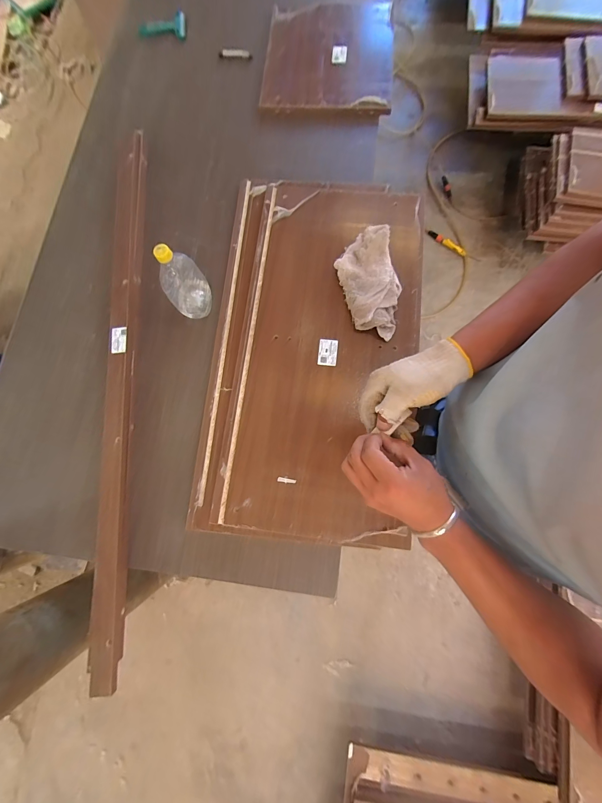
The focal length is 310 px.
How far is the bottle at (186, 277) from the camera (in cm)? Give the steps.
Endpoints: (157, 244), (206, 317)
Physical span ≈ 18.8 cm
Span in pixels = √((206 - 157)² + (317 - 244)²) = 88 px
Depth = focal length · physical span / span in pixels = 310 · 18.8 / 88 = 66.2 cm
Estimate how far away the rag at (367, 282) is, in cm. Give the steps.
Endpoints: (366, 227), (388, 341)
Physical span ≈ 26.4 cm
Span in pixels = √((388 - 366)² + (341 - 227)²) = 116 px
Depth = focal length · physical span / span in pixels = 310 · 26.4 / 116 = 70.6 cm
